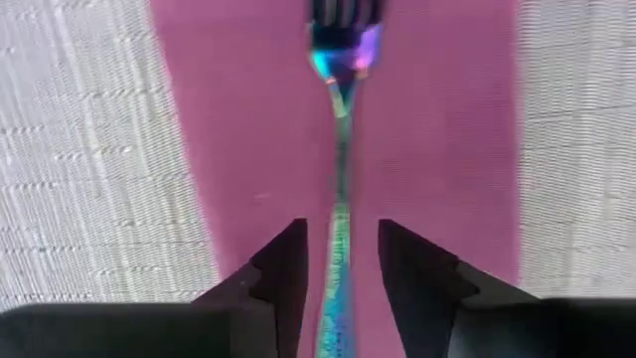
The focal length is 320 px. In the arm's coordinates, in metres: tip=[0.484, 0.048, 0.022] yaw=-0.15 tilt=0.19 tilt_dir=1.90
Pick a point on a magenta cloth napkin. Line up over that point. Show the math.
Magenta cloth napkin: at (435, 125)
Going straight down, the gripper lands at: (346, 218)
Offset right in the image ≈ 0.031 m
Offset up in the image ≈ 0.036 m
Image right, in the arm's axes = (cos(yaw), sin(yaw)) = (cos(-0.15), sin(-0.15)) = (0.989, -0.149)
Image up, in the arm's axes = (-sin(yaw), cos(yaw)) = (0.149, 0.989)
Move = offset right · image right + offset up · image up = 0.031 · (0.989, -0.149) + 0.036 · (0.149, 0.989) = (0.036, 0.031) m
Target = tip + move = (0.484, 0.048) + (0.036, 0.031) = (0.520, 0.079) m
Distance to move = √(0.036² + 0.031²) = 0.048 m
Already lined up (within 0.02 m)? 0.048 ≥ 0.02, so no
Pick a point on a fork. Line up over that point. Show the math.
Fork: at (345, 28)
Going straight down, the gripper lands at: (346, 218)
Offset right in the image ≈ -0.002 m
Offset up in the image ≈ 0.068 m
Image right, in the arm's axes = (cos(yaw), sin(yaw)) = (cos(-0.15), sin(-0.15)) = (0.989, -0.149)
Image up, in the arm's axes = (-sin(yaw), cos(yaw)) = (0.149, 0.989)
Move = offset right · image right + offset up · image up = -0.002 · (0.989, -0.149) + 0.068 · (0.149, 0.989) = (0.008, 0.068) m
Target = tip + move = (0.484, 0.048) + (0.008, 0.068) = (0.492, 0.116) m
Distance to move = √(0.008² + 0.068²) = 0.068 m
Already lined up (within 0.02 m)? 0.068 ≥ 0.02, so no
